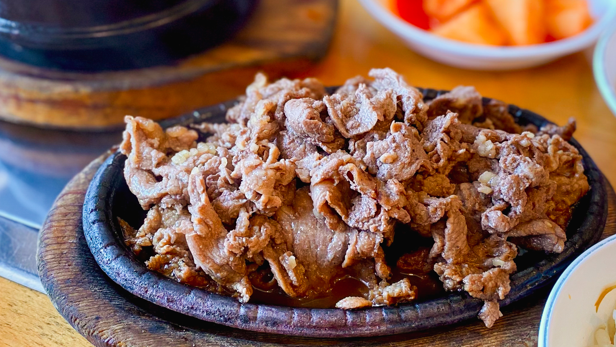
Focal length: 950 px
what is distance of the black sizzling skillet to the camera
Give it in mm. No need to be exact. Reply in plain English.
The z-distance from the camera to the black sizzling skillet is 419 mm.
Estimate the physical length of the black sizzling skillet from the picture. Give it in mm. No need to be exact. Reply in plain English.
The physical length of the black sizzling skillet comes to roughly 230 mm.
